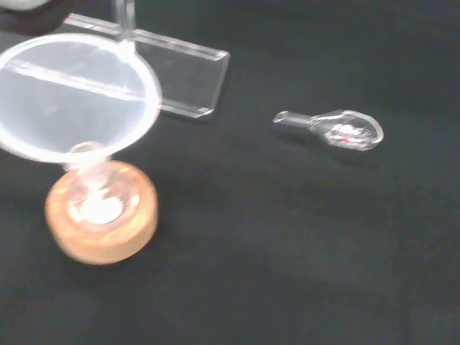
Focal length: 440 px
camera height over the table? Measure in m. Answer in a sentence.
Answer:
The camera is 0.332 m above the table.
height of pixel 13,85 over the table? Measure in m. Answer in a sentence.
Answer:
Pixel 13,85 is 0.144 m above the table.
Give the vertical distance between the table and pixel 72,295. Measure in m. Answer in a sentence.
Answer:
Relative to the table, the height of pixel 72,295 is 0.000 m.
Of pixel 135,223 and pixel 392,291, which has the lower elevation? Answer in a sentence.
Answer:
The one that's lower is pixel 392,291.
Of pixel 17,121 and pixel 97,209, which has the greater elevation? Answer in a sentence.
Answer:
Of pixel 17,121 and pixel 97,209, pixel 17,121 is higher.
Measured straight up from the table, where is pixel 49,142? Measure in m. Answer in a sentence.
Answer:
Relative to the table, the height of pixel 49,142 is 0.125 m.
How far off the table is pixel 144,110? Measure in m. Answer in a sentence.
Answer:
Relative to the table, the height of pixel 144,110 is 0.147 m.
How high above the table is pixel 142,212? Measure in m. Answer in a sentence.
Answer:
Measured up from the table, pixel 142,212 is at 0.030 m.
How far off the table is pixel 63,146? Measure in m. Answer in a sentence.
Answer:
Measured up from the table, pixel 63,146 is at 0.115 m.
